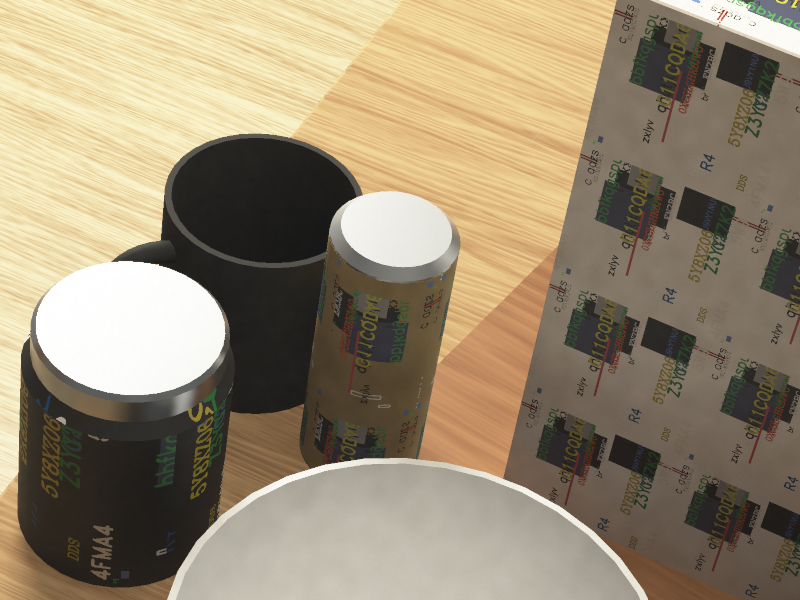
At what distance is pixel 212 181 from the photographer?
1.06m

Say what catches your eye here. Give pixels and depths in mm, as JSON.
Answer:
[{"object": "can", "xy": [378, 329], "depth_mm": 953}]

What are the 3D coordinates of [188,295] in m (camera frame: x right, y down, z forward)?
(-0.084, -0.002, 0.937)

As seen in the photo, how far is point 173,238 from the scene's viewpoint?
1008mm

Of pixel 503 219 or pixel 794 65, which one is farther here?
pixel 503 219

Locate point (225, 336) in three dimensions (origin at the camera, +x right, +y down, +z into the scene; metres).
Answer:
(-0.068, 0.014, 0.923)

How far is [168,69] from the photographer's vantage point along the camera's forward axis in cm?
222.1

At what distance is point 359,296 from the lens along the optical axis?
3.100 feet

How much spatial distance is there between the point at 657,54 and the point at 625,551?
0.841 feet

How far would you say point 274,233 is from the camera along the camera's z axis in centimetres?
108.9

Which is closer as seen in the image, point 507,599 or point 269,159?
point 507,599

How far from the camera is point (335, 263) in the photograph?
0.95m

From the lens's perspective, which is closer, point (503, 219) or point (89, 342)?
point (89, 342)

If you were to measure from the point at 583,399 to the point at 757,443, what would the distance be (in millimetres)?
75

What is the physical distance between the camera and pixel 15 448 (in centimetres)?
186.0

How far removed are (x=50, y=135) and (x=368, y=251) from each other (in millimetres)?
1238

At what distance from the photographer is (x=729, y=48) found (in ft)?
2.76

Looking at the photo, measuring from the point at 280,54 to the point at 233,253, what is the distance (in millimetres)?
1182
